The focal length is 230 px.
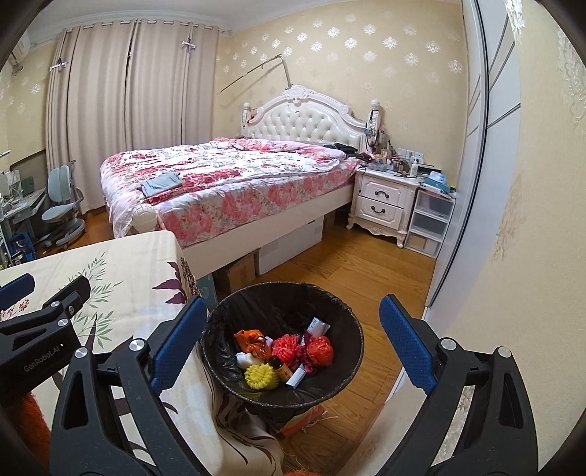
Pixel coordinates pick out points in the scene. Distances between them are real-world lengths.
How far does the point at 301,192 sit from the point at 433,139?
1403mm

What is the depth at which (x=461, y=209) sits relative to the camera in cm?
105.0

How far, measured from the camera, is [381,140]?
1.903 metres

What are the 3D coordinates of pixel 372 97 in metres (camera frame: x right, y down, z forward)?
(0.772, -1.362, 1.828)

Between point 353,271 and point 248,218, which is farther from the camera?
point 353,271

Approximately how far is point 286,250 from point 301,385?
1.149 metres

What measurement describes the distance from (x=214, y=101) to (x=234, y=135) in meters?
0.734

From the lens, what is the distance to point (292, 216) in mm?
1337

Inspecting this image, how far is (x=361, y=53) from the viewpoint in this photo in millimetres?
1681

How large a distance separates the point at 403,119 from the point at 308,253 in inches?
60.46

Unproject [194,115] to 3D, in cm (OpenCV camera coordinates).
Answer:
(-145.4, -176.3, 274.1)

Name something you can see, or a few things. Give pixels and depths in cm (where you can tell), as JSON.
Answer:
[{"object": "orange wrapper", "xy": [249, 339], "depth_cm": 38.0}, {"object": "white nightstand", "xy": [383, 205], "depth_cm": 171.8}, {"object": "wardrobe door", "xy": [473, 183], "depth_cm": 78.9}, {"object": "black-lined trash bin", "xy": [352, 330], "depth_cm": 37.5}, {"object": "yellow foam net", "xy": [261, 376]}]

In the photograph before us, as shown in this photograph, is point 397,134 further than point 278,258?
Yes

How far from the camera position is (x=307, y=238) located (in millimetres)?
1623

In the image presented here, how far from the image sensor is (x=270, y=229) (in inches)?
47.96

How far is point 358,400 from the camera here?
27.11 inches

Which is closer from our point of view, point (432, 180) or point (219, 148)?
point (432, 180)

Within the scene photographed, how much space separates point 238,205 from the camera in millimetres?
978
